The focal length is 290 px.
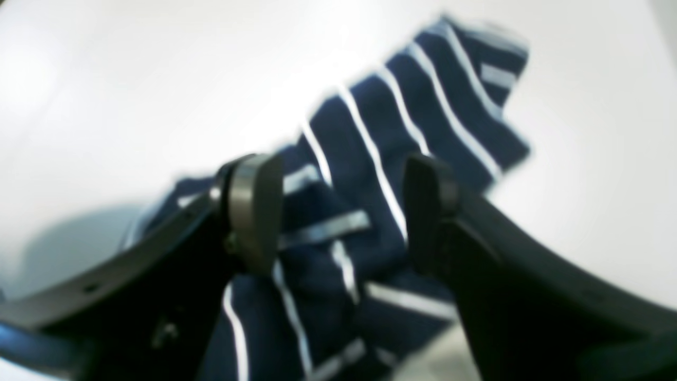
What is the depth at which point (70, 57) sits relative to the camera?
0.21 m

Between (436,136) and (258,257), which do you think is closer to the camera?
(258,257)

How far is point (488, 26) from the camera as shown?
0.594ft

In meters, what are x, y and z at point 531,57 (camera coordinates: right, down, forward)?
(0.114, -0.079, 0.170)

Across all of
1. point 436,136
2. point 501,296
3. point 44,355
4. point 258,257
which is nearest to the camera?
point 44,355

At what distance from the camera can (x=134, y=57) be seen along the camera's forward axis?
20.0 centimetres

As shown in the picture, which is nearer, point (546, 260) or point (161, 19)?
point (546, 260)

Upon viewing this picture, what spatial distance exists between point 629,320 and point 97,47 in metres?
0.30

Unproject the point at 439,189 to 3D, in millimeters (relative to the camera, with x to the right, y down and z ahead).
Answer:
(28, -1, 82)

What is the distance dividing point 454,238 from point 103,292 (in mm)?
77

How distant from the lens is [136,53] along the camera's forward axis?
201 mm

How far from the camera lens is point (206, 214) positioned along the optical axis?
79 mm

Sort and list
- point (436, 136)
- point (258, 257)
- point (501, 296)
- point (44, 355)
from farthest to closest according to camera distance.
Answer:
point (436, 136) > point (258, 257) > point (501, 296) > point (44, 355)

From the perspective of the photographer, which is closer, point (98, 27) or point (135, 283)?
point (135, 283)

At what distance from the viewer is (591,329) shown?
45mm

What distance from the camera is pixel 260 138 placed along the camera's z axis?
0.17 meters

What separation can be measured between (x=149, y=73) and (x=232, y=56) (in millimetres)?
58

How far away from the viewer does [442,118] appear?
0.529 ft

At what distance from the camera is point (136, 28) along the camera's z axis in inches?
8.27

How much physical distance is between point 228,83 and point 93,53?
0.371 ft

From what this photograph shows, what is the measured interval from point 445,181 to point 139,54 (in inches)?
8.92

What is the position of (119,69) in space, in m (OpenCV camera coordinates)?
(-0.151, -0.084, 0.198)

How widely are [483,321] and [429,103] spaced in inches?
4.93
